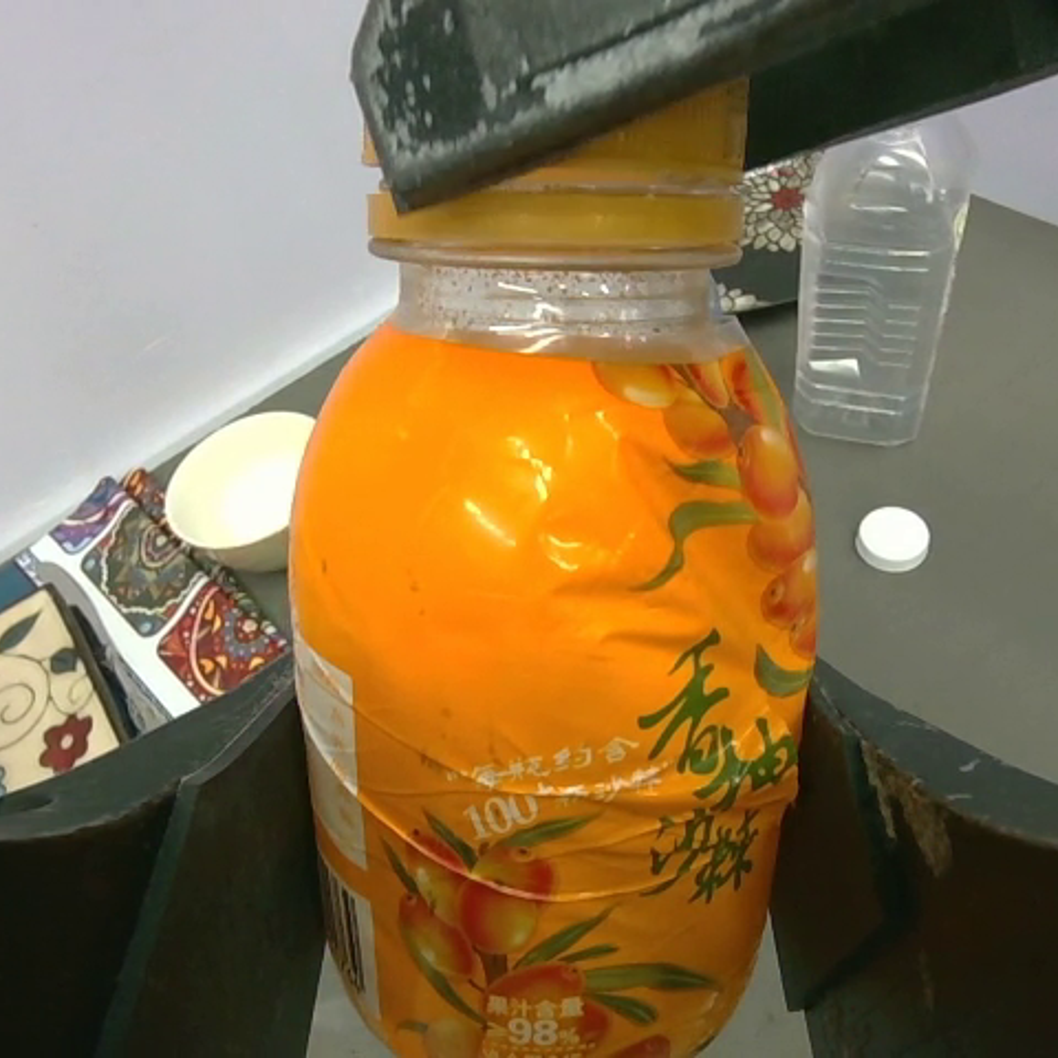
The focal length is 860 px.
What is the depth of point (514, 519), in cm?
7.7
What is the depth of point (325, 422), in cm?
9.3
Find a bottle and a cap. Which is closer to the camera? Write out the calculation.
Bottle: at (889, 197), depth ≈ 43.3 cm
Cap: at (893, 534), depth ≈ 50.6 cm
Depths: 43.3 < 50.6
Answer: bottle
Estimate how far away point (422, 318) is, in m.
0.09
